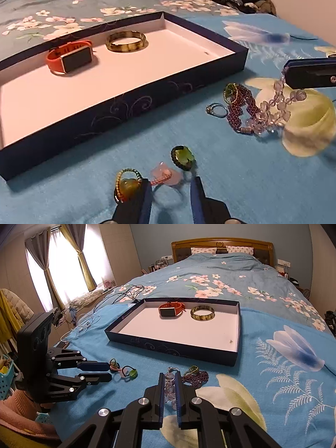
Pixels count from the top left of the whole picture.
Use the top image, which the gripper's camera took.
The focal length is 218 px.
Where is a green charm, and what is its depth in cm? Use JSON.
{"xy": [183, 156], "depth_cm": 16.2}
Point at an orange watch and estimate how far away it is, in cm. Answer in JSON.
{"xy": [69, 59], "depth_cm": 23.6}
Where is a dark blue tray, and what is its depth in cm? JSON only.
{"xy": [118, 106], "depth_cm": 17.5}
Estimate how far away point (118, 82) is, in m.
0.23
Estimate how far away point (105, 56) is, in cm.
27.7
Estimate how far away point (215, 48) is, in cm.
29.1
